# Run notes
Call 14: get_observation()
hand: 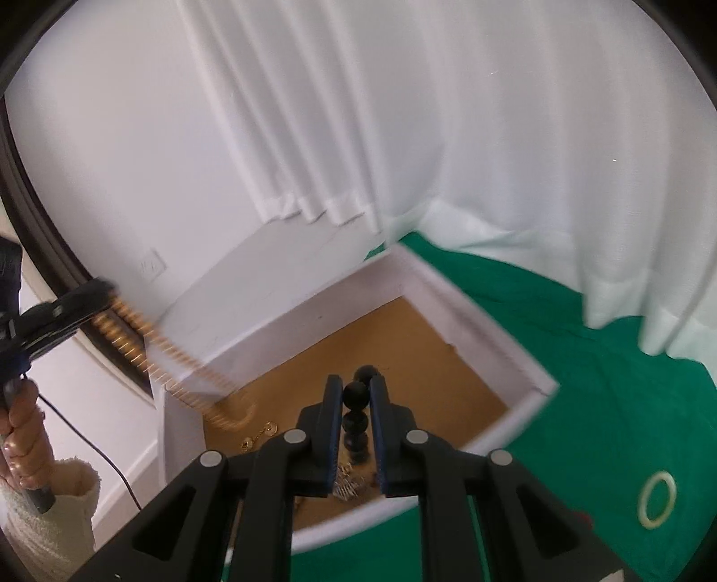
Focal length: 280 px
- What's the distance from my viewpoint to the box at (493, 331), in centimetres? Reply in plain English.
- 27.8 cm.
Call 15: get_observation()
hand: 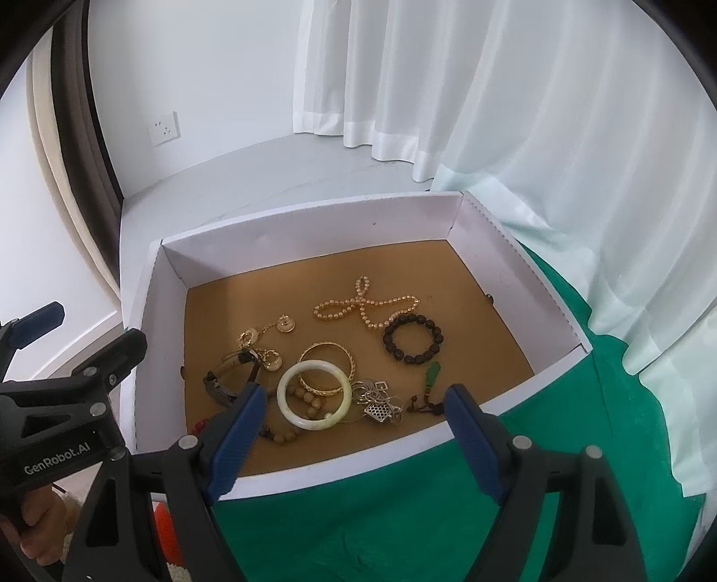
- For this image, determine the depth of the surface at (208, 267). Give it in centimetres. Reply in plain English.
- It's about 36.1 cm away.
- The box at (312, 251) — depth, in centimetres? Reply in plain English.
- 40.8 cm or so.
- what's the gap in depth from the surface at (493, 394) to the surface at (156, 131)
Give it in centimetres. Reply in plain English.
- My estimate is 20.2 cm.
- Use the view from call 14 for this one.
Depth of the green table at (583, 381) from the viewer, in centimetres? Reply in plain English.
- That's 27.6 cm.
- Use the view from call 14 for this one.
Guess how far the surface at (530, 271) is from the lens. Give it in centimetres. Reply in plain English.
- About 42.8 cm from the camera.
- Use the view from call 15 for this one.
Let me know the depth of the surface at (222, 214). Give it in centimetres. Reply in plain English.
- 50.4 cm.
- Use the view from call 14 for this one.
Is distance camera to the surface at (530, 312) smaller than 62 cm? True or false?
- true
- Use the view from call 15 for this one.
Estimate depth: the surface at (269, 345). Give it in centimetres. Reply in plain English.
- Somewhere near 32.8 cm.
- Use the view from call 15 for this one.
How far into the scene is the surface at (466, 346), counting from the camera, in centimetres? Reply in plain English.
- That's 34.4 cm.
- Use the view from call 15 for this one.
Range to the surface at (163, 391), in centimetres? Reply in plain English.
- Approximately 23.2 cm.
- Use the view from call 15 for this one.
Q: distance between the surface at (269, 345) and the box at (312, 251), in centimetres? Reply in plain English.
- I get 16.0 cm.
